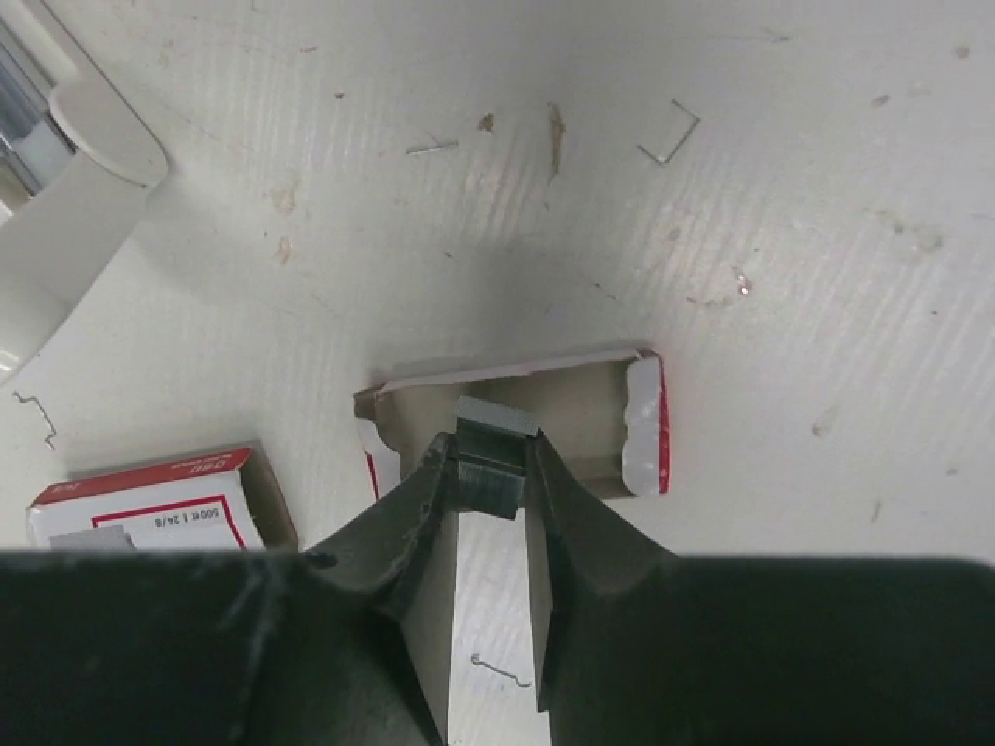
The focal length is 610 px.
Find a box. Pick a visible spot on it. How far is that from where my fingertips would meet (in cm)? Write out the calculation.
Where the fingertips would meet: pixel (494, 449), depth ≈ 14.9 cm
Box: pixel (215, 501), depth ≈ 16.2 cm
Ahead = object depth - fingertip depth = 16.2 - 14.9 = 1.3 cm
Right of the fingertips ≈ -7.5 cm
Down from the fingertips ≈ 1.6 cm
Distance = √(ahead² + right² + down²) = √(1.3² + (-7.5)² + 1.6²) = 7.8 cm
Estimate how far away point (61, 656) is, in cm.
3.1
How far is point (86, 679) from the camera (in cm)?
3.0
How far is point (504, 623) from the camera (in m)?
0.185
